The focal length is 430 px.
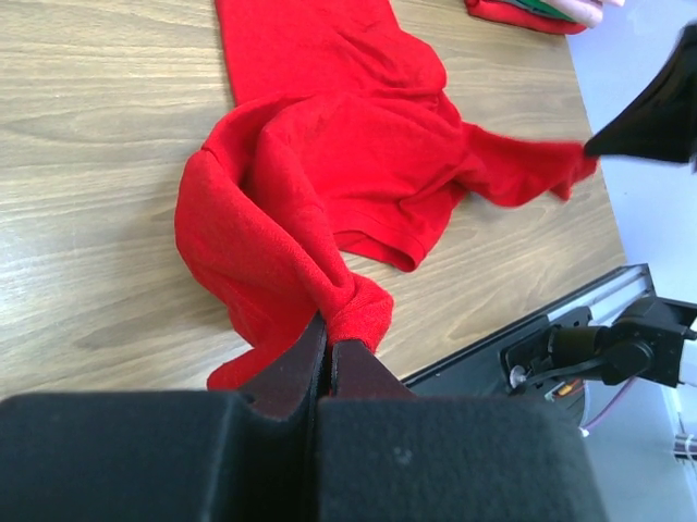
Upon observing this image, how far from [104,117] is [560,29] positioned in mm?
656

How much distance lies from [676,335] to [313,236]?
1.284ft

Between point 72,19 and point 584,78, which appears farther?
point 584,78

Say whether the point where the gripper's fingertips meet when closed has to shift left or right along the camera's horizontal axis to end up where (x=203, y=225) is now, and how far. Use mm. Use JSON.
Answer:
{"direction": "left", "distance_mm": 65}

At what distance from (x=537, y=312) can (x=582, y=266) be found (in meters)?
0.14

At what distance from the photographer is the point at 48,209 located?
256 millimetres

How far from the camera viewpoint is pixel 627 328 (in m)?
0.42

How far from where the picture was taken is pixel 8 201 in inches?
9.69

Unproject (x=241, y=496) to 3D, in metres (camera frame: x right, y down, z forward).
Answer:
(-0.011, 0.023, 0.041)

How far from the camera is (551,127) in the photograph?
61.1 centimetres

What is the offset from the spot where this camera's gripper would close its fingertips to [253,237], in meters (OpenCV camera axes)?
(-0.034, -0.031, 0.028)

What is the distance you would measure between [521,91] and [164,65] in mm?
464

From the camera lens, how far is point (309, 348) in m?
0.11

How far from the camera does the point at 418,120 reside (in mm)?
406

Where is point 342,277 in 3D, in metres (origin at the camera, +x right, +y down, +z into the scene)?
(-0.003, 0.004, 0.149)

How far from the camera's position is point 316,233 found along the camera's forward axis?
0.17m

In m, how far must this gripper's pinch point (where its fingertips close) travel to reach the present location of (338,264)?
0.02

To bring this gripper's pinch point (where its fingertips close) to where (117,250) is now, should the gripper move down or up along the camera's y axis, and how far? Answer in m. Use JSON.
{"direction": "up", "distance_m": 0.029}

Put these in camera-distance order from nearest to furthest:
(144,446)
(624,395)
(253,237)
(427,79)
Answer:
1. (144,446)
2. (253,237)
3. (427,79)
4. (624,395)

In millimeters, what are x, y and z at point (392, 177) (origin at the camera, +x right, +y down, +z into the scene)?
(38, -81, 392)

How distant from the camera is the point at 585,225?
0.62m

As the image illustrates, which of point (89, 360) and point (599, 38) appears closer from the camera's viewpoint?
point (89, 360)

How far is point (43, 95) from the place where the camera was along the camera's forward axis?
0.26 meters

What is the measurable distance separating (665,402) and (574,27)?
0.61 metres

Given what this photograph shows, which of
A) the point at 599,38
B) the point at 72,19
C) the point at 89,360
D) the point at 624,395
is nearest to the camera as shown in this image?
the point at 89,360

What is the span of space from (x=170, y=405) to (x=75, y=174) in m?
0.29

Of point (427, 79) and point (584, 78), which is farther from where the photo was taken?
point (584, 78)
